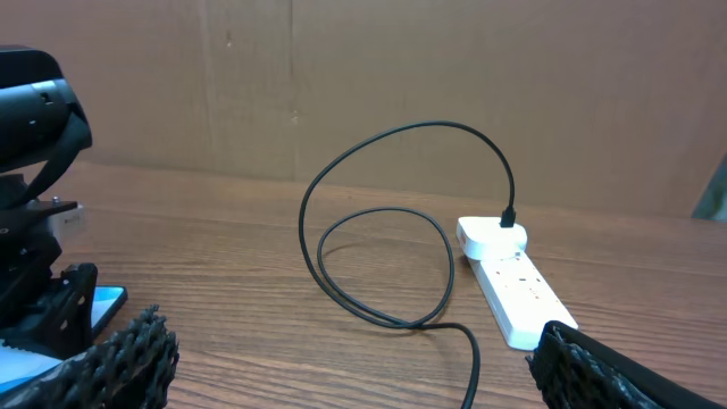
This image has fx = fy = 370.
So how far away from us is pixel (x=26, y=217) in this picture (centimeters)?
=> 24.0 cm.
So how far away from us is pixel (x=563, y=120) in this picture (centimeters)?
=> 55.4 cm.
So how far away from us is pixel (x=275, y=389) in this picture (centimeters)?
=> 28.2 cm.
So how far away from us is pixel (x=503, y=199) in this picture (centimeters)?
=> 61.6 cm.
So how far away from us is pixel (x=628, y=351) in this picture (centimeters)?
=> 33.2 cm.
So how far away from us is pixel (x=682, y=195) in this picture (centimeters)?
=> 58.1 cm.
